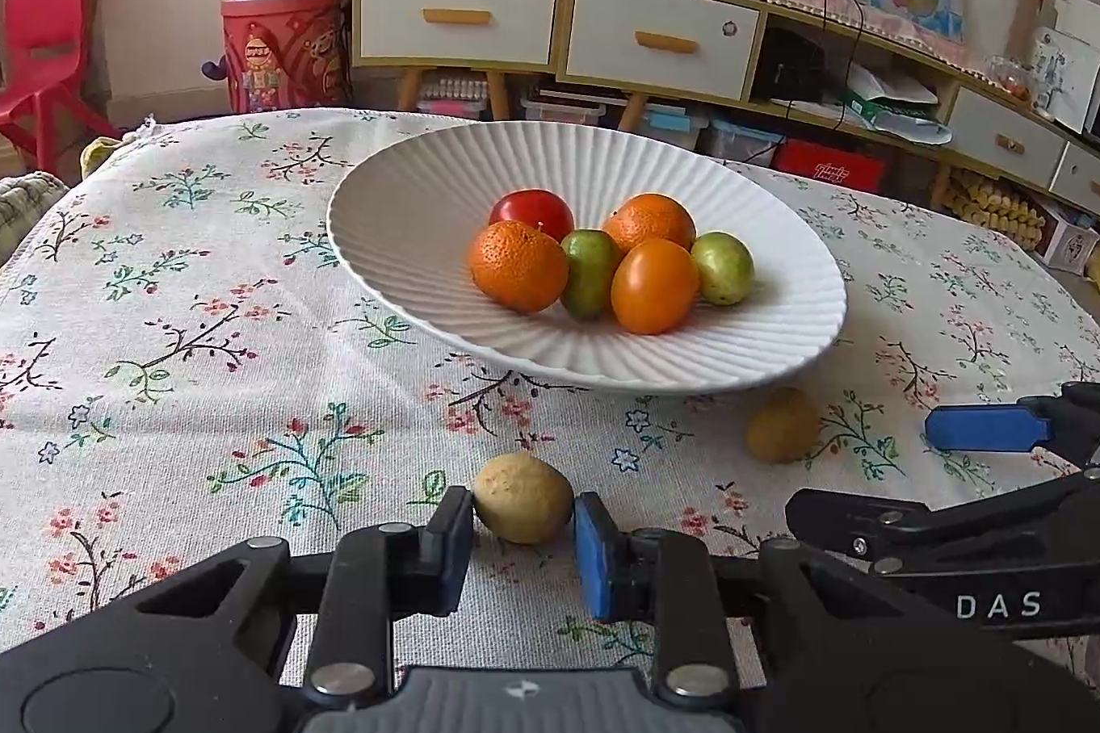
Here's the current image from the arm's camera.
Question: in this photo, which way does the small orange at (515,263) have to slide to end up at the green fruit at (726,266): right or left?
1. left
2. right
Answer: 2

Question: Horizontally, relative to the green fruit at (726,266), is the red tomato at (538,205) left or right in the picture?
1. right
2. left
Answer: 2

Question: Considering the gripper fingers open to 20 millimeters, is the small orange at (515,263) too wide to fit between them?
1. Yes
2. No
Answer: 1

